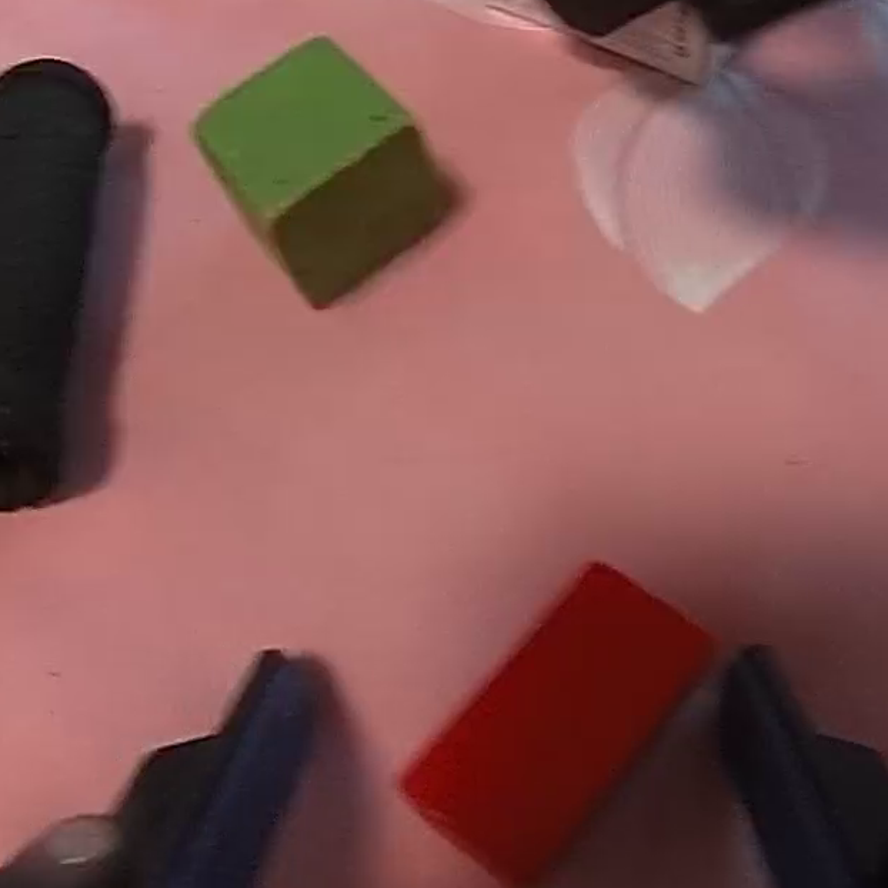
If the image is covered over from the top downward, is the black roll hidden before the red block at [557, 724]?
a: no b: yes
b
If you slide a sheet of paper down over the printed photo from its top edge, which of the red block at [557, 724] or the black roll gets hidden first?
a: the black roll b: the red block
a
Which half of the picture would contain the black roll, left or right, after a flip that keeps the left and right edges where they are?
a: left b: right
a
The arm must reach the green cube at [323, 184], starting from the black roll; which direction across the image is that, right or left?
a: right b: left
a
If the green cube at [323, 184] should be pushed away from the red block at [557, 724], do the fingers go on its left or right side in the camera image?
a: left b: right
b
